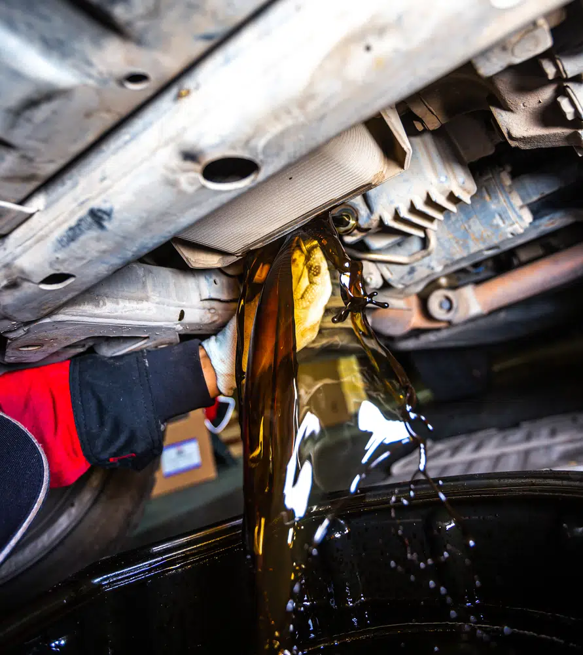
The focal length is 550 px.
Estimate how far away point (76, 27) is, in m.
0.312
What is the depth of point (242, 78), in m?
0.330
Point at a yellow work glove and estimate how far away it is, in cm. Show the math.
Pixel: (303, 313)
Edges: (215, 372), (326, 266)
Span in pixels = √((326 - 215)² + (372 - 266)²) = 153 px
Physical span ≈ 17.0 cm
Depth = focal length × physical span / span in pixels = 550 × 17.0 / 153 = 61.1 cm
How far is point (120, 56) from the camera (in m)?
0.326
